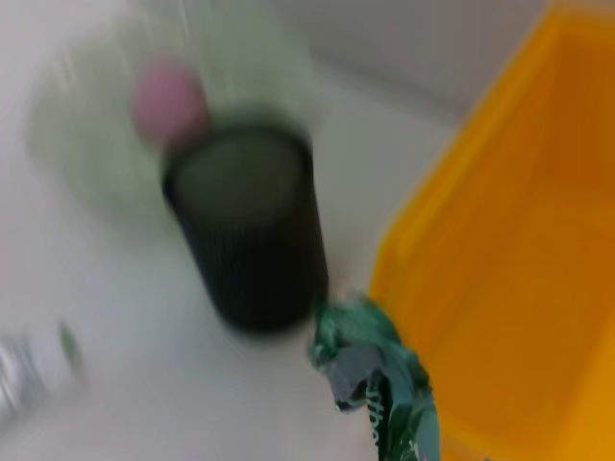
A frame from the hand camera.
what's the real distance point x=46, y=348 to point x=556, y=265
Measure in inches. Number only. 13.5
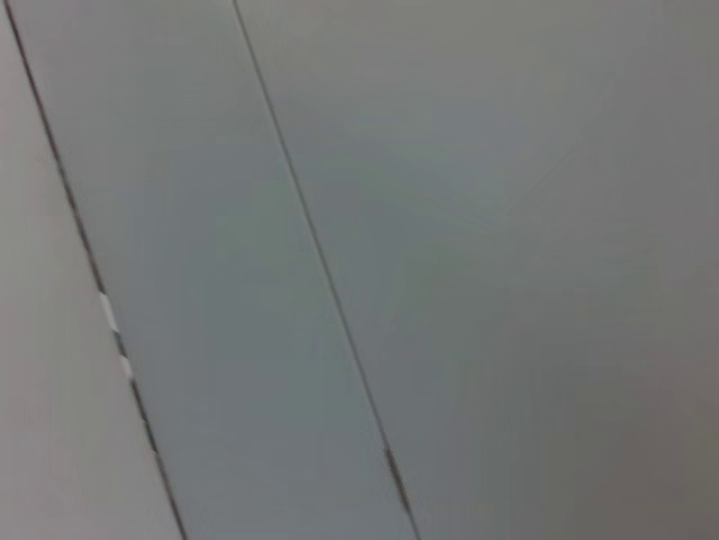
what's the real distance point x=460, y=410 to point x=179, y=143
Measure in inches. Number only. 13.3
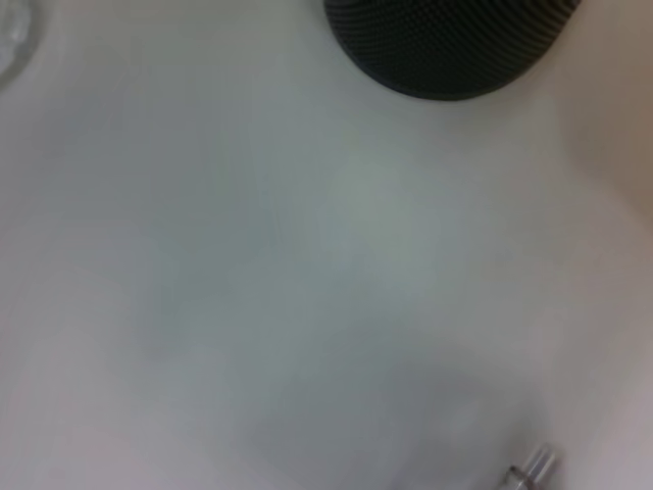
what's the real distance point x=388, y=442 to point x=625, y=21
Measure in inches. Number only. 5.9
